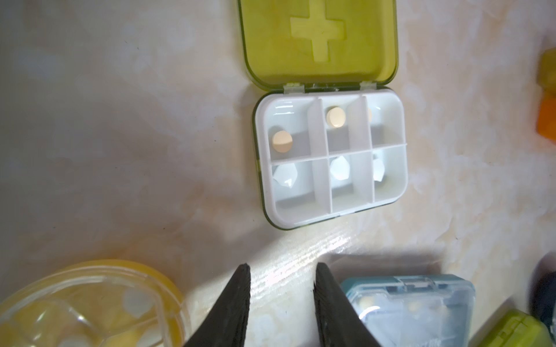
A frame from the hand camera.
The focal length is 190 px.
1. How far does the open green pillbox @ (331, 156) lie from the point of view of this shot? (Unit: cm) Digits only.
11.1
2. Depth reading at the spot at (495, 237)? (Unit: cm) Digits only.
18.1
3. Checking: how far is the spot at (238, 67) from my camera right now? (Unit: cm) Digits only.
10.4
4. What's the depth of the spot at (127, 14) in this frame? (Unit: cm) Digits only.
8.8
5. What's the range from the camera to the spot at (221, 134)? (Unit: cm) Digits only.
10.3
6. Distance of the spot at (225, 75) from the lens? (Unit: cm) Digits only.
10.2
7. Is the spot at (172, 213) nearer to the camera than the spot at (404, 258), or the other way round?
spot at (172, 213)
